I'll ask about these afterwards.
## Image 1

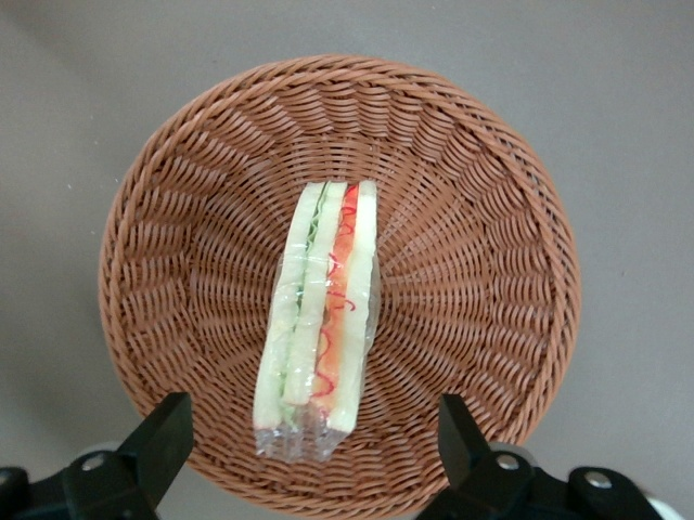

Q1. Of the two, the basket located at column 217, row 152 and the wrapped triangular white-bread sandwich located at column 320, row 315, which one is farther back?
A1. the basket

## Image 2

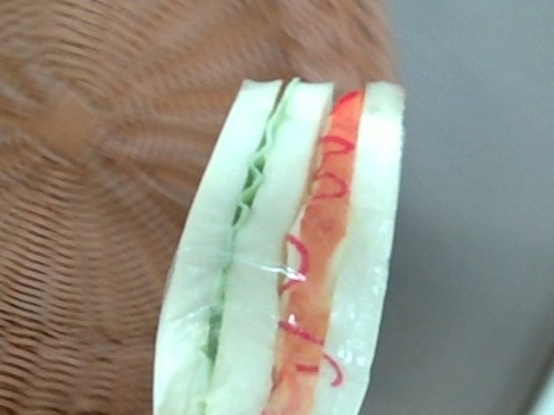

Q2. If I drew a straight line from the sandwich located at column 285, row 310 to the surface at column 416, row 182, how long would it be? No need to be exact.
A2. 7 inches

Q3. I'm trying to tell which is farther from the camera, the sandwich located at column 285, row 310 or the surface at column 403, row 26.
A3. the surface at column 403, row 26

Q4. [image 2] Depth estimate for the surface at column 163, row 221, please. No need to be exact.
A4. 12 inches

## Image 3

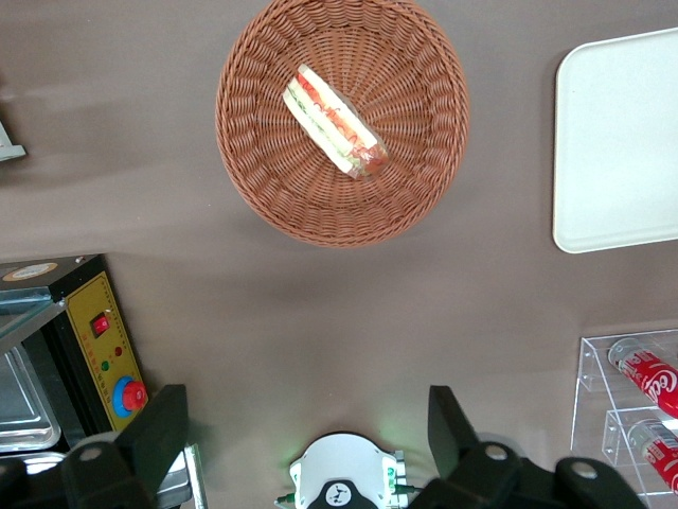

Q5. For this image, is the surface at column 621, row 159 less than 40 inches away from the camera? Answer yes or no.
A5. yes

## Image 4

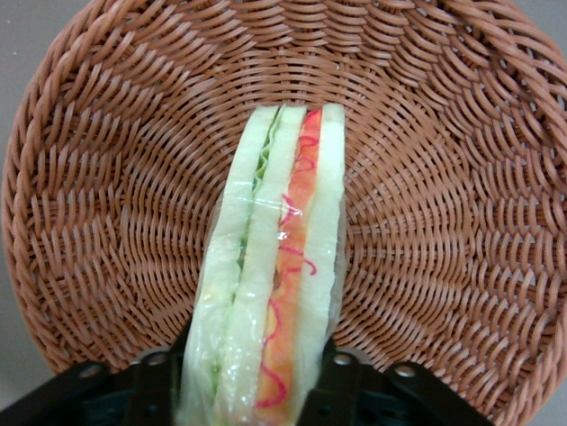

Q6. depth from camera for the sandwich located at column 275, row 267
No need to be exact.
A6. 5 inches

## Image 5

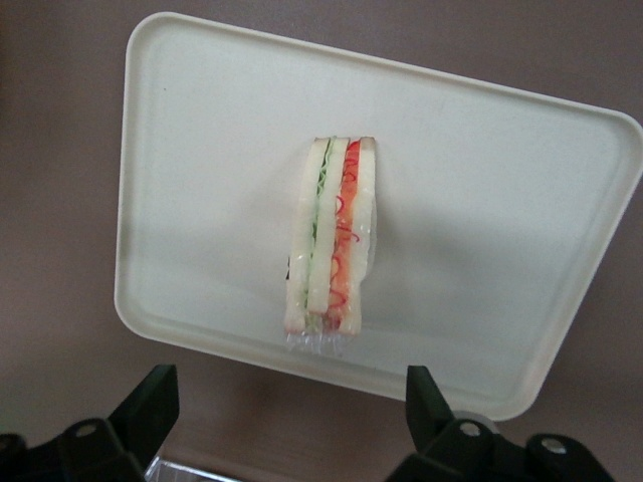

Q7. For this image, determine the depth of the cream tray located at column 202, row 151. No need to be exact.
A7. 12 inches

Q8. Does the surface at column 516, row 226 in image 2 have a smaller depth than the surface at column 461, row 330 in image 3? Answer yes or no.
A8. yes

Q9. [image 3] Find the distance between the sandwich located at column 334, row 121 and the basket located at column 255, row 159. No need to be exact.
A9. 5 inches

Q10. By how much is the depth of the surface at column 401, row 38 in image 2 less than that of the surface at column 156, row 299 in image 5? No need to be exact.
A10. 2 inches

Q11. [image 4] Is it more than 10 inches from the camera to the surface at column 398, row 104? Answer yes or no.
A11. no

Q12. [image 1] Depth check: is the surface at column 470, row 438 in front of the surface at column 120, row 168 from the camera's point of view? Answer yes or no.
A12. yes

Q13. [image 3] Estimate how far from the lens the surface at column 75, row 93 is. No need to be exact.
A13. 20 inches

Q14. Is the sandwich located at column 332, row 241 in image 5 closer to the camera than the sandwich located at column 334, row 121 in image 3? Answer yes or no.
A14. yes

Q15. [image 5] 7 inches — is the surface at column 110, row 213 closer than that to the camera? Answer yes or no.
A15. no

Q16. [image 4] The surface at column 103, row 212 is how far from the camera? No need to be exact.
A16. 8 inches

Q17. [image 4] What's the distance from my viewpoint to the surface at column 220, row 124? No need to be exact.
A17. 8 inches

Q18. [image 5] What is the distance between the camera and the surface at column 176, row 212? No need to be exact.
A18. 13 inches

